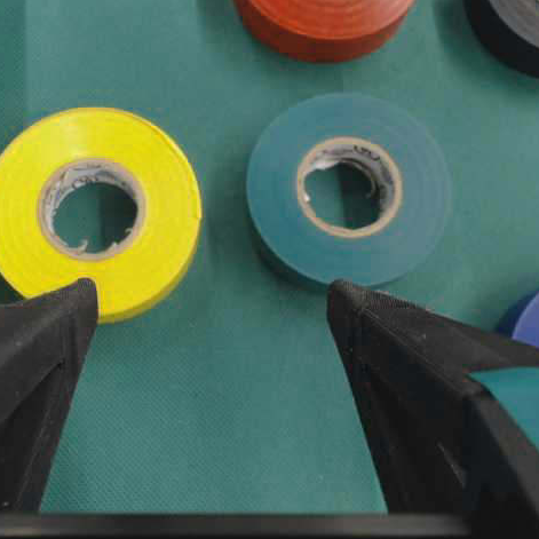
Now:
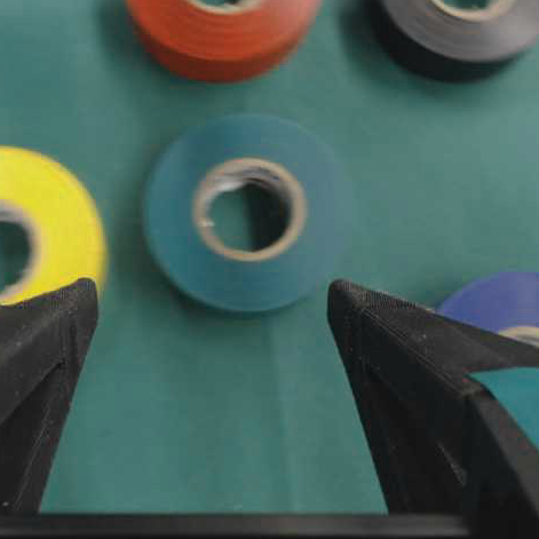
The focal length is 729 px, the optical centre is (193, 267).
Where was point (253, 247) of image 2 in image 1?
[351, 225]
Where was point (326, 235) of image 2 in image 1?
[423, 217]
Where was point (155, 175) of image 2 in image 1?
[256, 147]
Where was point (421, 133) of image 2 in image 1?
[516, 125]
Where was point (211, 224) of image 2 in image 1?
[310, 199]
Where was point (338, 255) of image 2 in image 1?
[433, 238]
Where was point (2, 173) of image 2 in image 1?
[109, 135]
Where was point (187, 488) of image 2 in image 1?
[269, 455]
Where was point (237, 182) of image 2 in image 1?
[333, 161]
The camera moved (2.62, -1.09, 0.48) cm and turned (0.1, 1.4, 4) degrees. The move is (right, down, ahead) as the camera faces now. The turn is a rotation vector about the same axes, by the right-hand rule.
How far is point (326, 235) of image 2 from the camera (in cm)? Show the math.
In image 1: (423, 217)
Lens distortion: small
Without the rotation = (423, 217) rotated by (-0.1, -1.4, -4) degrees = (400, 203)
Shift in x = 400 - 326 = 74 px
Pixels from centre = 400 - 193 = 207 px
Depth = (focal length * move right - pixels from centre * move ahead) / shift = (729 * 2.62 - 207 * 0.48) / 74 = (1909.98 - 99.36) / 74 = 1810.62 / 74 = 24.5 cm
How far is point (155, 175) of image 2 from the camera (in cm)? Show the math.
In image 1: (256, 147)
Lens distortion: small
Without the rotation = (256, 147) rotated by (-0.1, -1.4, -4) degrees = (230, 145)
Shift in x = 230 - 155 = 75 px
Pixels from centre = 230 - 193 = 37 px
Depth = (focal length * move right - pixels from centre * move ahead) / shift = (729 * 2.62 - 37 * 0.48) / 75 = (1909.98 - 17.76) / 75 = 1892.22 / 75 = 25.2 cm
